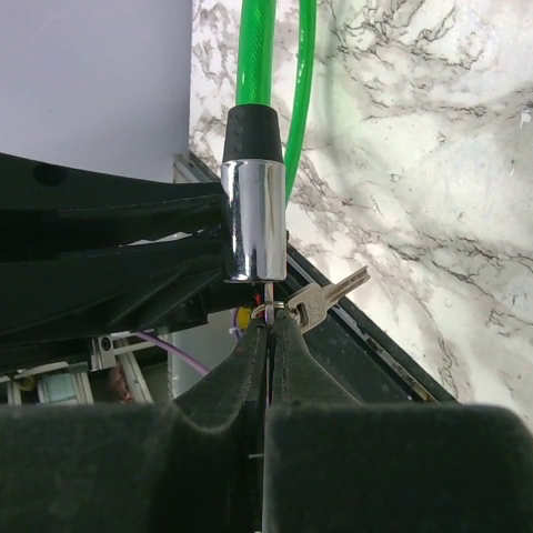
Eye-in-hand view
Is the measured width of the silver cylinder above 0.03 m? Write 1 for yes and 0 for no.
0
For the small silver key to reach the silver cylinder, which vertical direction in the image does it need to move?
Up
